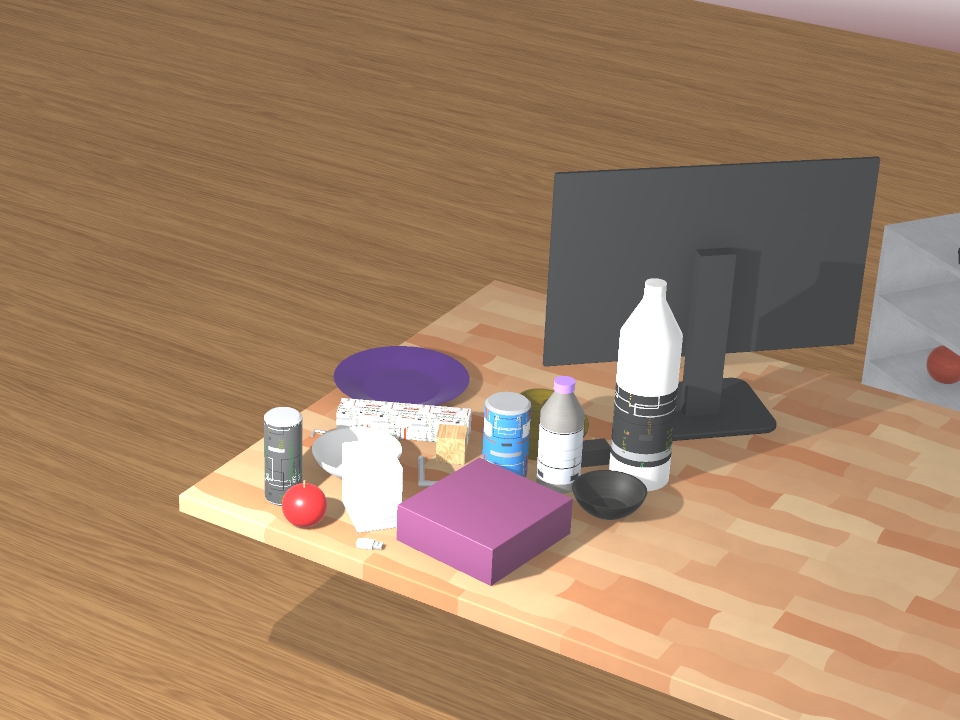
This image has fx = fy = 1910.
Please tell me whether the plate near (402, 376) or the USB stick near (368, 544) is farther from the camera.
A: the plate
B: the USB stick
A
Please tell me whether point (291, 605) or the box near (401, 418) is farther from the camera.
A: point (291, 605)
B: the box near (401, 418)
A
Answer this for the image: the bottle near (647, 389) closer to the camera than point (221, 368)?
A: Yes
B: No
A
